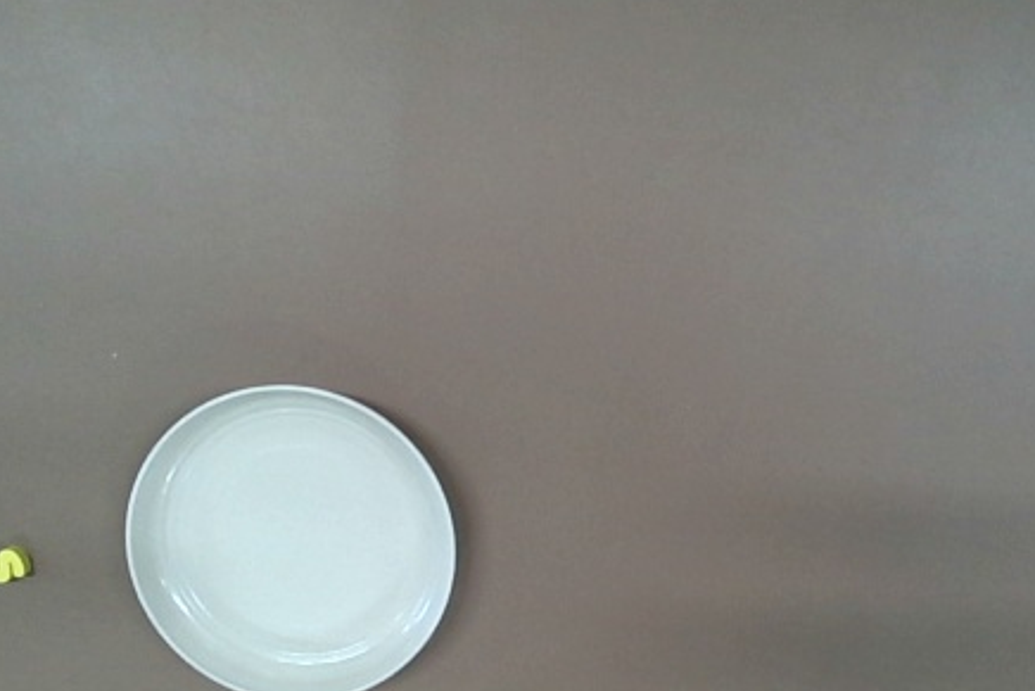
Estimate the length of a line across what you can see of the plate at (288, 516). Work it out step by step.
True size ≈ 19.8 cm
Edge pixels: (127, 543), (454, 543)
Apparent size = 454 − 127 = 327 px
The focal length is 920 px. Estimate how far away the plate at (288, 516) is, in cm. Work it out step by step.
Depth = focal length × true size ÷ apparent size = 920 × 19.8 ÷ 327 = 55.7 cm
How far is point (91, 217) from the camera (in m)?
0.536
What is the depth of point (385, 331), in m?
0.547
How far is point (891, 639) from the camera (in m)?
0.581
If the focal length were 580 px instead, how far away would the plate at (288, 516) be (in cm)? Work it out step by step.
Depth = focal length × true size ÷ apparent size = 580 × 19.8 ÷ 327 = 35.1 cm
